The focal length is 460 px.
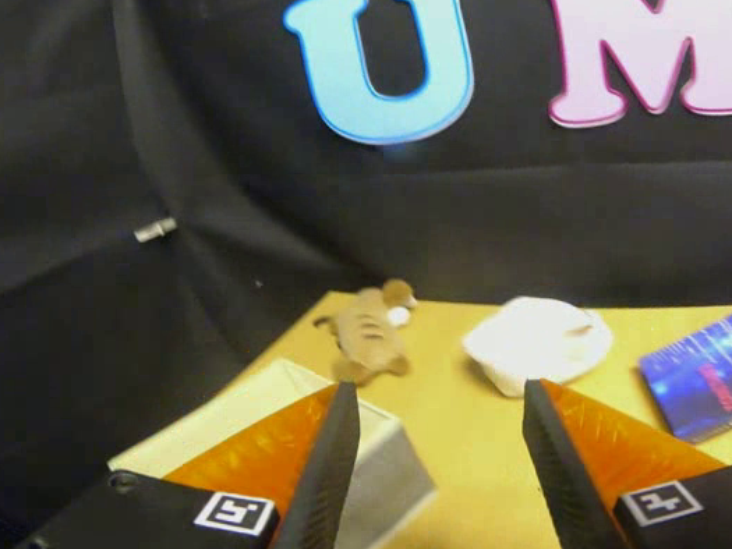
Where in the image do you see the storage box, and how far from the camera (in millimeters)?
[388,480], 409 millimeters

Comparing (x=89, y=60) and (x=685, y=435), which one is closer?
(x=685, y=435)

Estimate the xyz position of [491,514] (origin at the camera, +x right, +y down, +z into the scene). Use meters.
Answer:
(0.120, 0.311, 0.426)

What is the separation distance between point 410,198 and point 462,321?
0.27 metres

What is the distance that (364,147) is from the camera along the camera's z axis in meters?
0.78

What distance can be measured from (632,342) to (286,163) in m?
0.73

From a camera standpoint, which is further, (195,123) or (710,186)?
(195,123)

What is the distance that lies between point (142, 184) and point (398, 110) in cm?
66.9

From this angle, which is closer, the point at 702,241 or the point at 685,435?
the point at 685,435

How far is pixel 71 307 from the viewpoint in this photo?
2.898ft

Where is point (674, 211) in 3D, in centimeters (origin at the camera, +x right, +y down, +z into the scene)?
(48.7, -10.0, 60.2)

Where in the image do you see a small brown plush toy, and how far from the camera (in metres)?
(366, 332), 0.734 metres

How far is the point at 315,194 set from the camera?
0.90m

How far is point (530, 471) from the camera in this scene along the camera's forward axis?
1.519 ft

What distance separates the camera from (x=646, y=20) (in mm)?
459

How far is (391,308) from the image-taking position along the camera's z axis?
0.82 meters

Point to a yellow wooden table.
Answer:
(483, 546)

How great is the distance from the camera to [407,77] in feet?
2.21

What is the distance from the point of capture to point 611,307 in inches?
29.37

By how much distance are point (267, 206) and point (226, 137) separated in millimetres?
198

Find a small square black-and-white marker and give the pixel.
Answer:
(234, 513)
